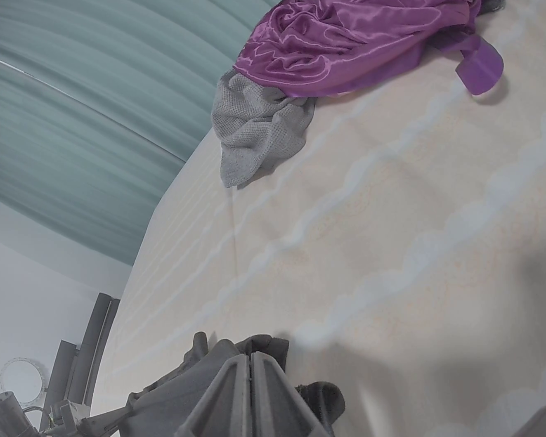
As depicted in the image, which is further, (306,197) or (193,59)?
(193,59)

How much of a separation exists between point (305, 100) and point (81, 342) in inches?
104.44

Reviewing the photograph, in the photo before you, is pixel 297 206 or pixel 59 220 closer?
pixel 297 206

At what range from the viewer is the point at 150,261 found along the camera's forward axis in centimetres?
63.8

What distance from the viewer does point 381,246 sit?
0.113 metres

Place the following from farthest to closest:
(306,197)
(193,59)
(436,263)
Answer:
(193,59) > (306,197) > (436,263)

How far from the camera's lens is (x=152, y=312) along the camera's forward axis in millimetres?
358

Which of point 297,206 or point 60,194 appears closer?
point 297,206

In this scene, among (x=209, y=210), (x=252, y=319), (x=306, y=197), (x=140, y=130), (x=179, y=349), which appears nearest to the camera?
(x=252, y=319)

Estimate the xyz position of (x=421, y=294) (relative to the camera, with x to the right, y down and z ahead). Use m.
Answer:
(0.069, 0.032, 0.085)

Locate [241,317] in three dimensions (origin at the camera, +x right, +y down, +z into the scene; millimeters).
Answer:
(-26, 83, 166)

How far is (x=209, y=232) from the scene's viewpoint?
322 mm

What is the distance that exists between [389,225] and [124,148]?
5.963 feet

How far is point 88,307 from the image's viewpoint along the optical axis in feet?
5.455

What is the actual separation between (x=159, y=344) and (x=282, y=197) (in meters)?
0.283

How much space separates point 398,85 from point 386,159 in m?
0.089

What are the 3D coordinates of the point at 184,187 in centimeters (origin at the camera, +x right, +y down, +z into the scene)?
(-32.6, -12.0, 75.8)

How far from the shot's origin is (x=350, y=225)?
13.6 cm

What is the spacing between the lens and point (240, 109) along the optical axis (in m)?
0.247

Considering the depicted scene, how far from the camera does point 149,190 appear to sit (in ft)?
5.421

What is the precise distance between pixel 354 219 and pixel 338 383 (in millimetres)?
96

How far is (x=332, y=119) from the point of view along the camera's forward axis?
0.216 m

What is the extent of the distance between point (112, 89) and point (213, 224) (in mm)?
1525
